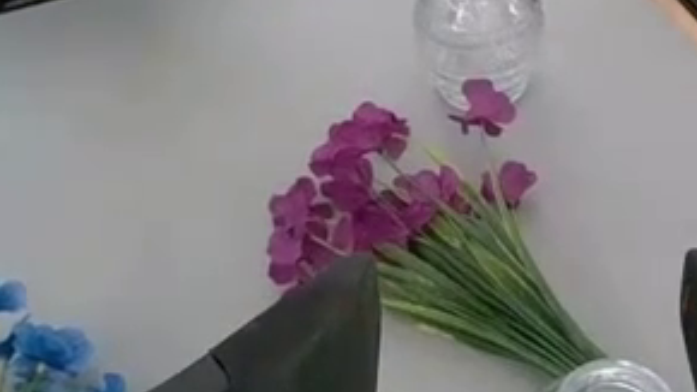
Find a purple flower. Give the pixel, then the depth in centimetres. 380,203, 40.3 centimetres
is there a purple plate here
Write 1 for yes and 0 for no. 0
